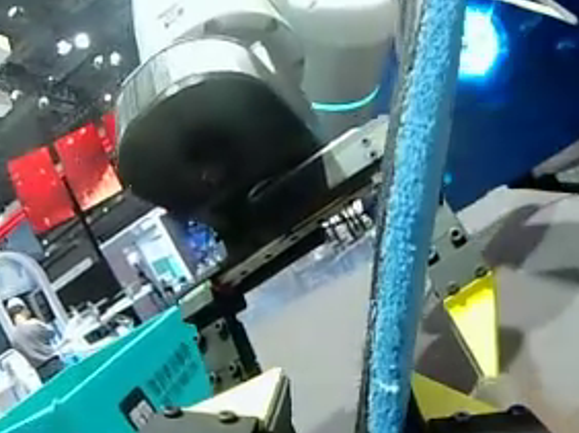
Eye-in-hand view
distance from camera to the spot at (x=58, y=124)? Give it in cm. Depth: 610.7 cm.
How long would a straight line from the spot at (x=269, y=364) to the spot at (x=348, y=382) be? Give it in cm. It's about 24.0 cm.
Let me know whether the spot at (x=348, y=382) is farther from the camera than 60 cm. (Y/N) N
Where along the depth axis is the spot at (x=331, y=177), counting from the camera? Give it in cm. 17.8 cm or so.
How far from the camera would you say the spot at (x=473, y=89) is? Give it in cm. The depth is 210.2 cm.
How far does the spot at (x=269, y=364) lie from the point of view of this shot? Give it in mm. 650 mm from the camera.
